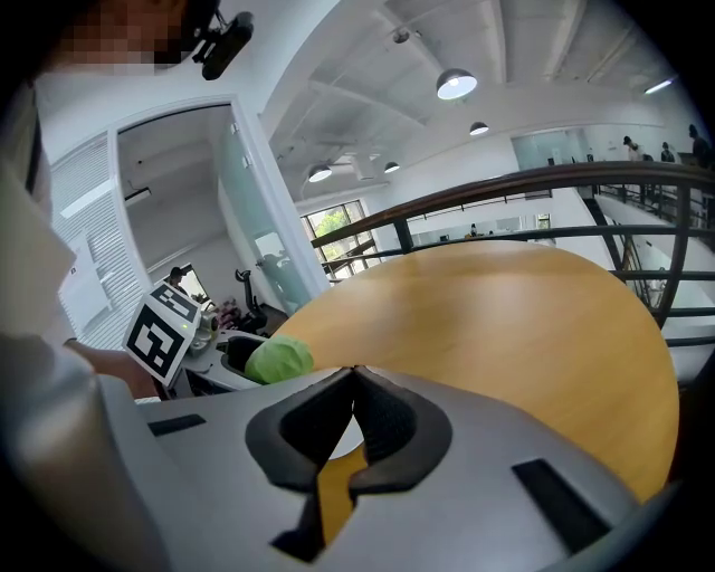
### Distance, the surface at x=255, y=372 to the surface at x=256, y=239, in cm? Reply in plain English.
Taking depth into account, the surface at x=255, y=372 and the surface at x=256, y=239 are 174.0 cm apart.

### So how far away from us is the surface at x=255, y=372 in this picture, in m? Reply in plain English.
The camera is separated from the surface at x=255, y=372 by 0.163 m.

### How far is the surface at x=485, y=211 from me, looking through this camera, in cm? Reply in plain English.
The surface at x=485, y=211 has a depth from the camera of 446.5 cm.

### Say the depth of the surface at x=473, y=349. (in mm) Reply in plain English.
The camera sees the surface at x=473, y=349 at a depth of 222 mm.

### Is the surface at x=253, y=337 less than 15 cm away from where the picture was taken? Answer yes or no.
No

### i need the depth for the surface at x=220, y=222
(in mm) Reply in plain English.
From the lens, the surface at x=220, y=222 is about 2881 mm away.

